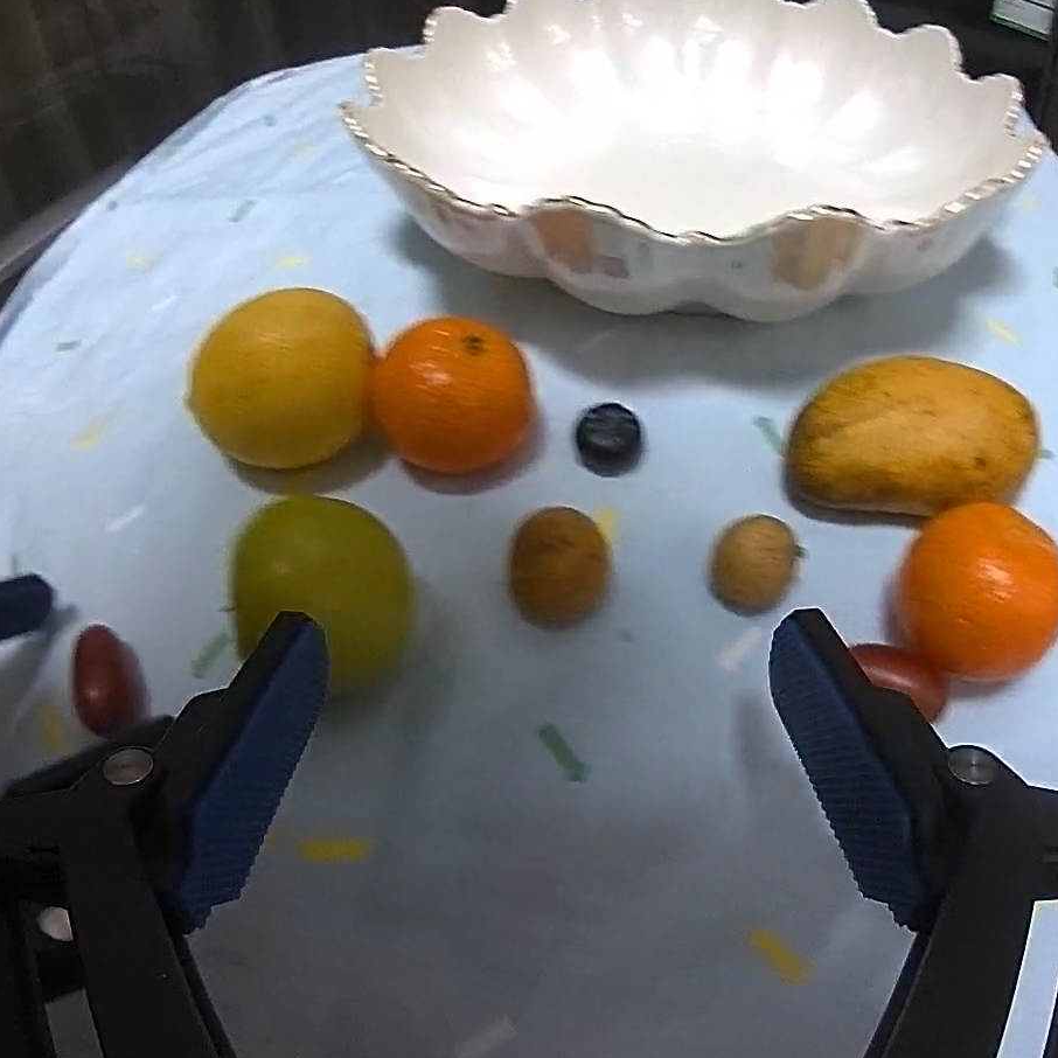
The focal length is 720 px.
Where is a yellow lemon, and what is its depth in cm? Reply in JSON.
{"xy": [280, 373], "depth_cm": 18.9}
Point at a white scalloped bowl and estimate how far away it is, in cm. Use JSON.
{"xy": [651, 146], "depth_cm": 33.4}
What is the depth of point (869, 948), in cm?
11.3
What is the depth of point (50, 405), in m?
0.249
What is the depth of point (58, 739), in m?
0.154
